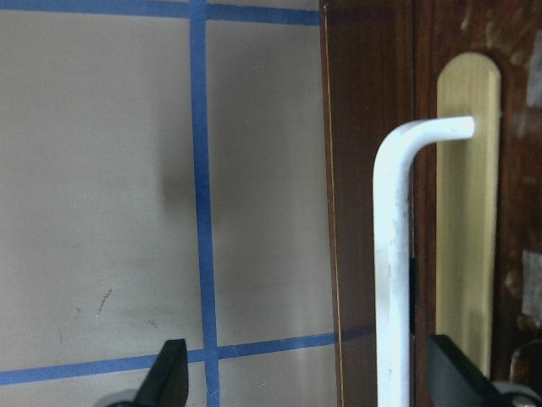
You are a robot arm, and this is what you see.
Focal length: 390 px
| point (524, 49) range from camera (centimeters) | 11.4 |
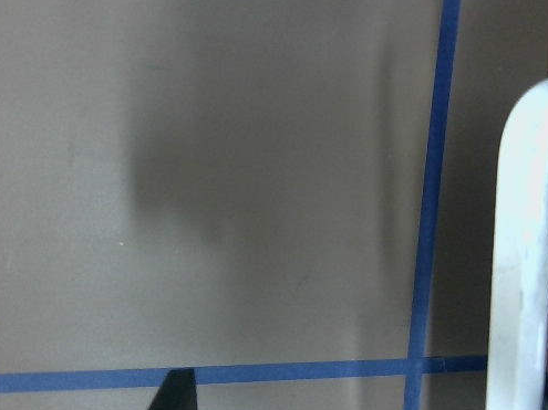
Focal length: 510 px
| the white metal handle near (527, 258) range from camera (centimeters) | 13.1 |
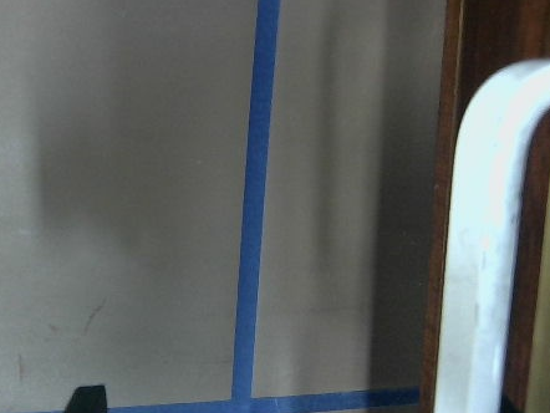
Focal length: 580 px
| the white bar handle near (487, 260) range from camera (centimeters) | 13.5 |
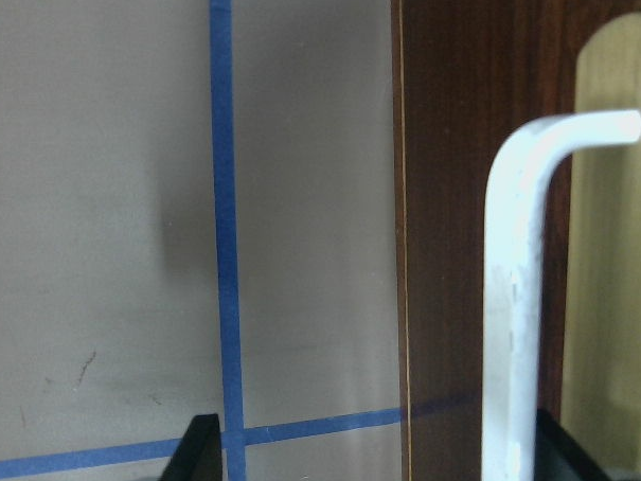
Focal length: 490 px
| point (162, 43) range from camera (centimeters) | 22.9 |
